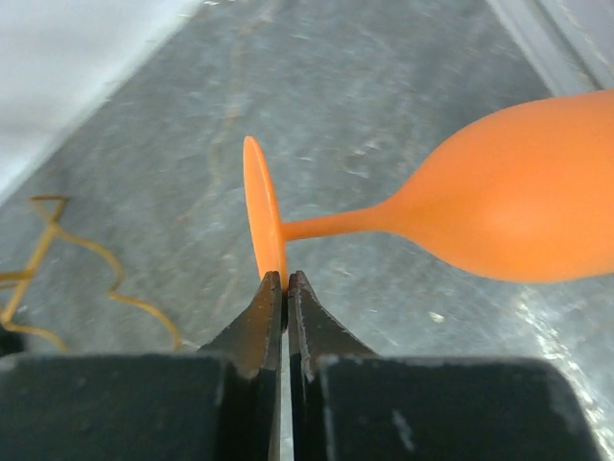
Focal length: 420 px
[INFO] distance camera to the point at <88, 80> (cm): 48.2
[INFO] camera-nearest of the point at <0, 142> and the point at <60, 30>: point at <60, 30>
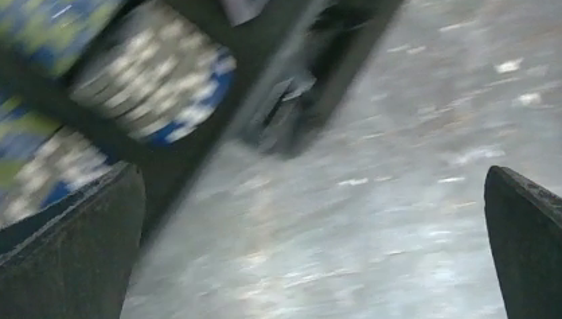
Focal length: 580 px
[INFO] distance camera to the point at <287, 78> (cm): 22.1
[INFO] camera-nearest of the point at <351, 92> and the point at <211, 45>: point at <211, 45>
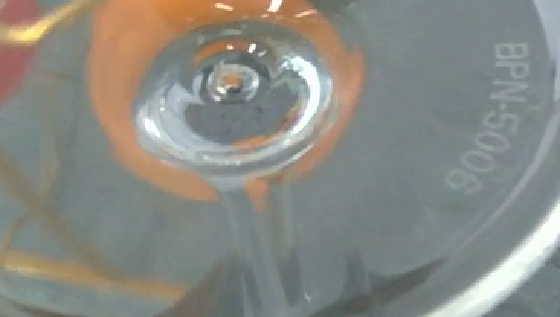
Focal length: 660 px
[INFO] distance camera to the point at <5, 66> (cm): 13.6
